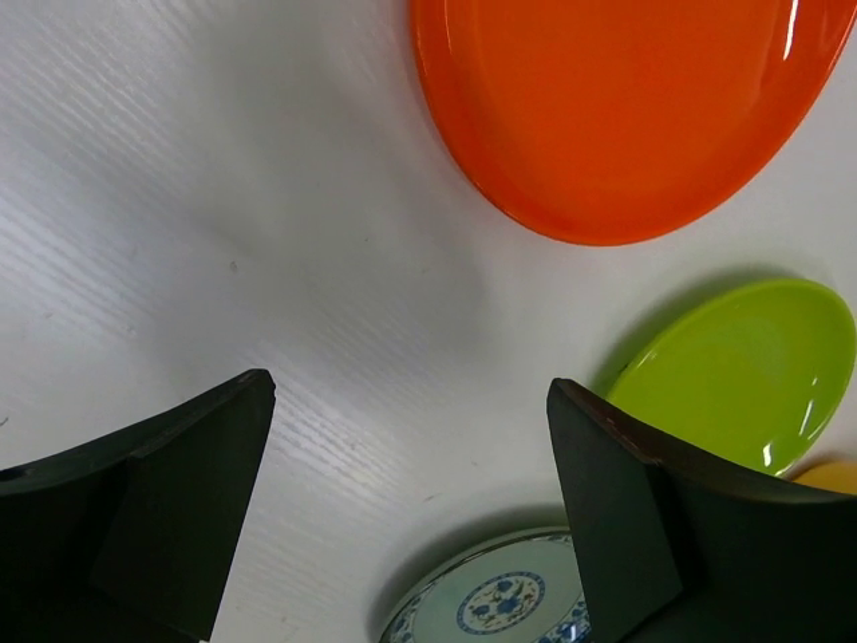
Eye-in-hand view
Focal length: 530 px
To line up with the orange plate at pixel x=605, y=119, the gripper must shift right.
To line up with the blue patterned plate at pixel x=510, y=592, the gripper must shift right.
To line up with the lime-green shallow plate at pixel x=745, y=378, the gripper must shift right.
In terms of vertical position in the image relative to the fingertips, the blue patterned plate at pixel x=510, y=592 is further down.
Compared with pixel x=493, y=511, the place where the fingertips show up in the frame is higher.
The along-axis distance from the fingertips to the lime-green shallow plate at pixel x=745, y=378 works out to 0.063 metres.
